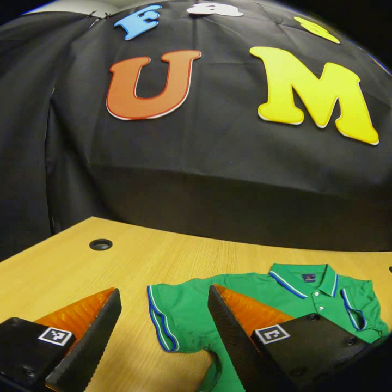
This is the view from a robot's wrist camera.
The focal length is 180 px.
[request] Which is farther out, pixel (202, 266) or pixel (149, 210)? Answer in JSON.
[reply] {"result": "pixel (149, 210)"}
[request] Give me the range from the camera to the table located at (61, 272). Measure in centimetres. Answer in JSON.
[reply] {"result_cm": 22.6}
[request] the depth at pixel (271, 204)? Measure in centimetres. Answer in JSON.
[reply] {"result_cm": 39.2}
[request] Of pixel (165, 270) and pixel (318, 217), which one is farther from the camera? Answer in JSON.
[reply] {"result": "pixel (318, 217)"}
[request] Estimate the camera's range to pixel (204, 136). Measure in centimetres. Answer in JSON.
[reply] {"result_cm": 39.8}
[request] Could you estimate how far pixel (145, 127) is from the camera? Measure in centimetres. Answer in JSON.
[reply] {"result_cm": 42.0}
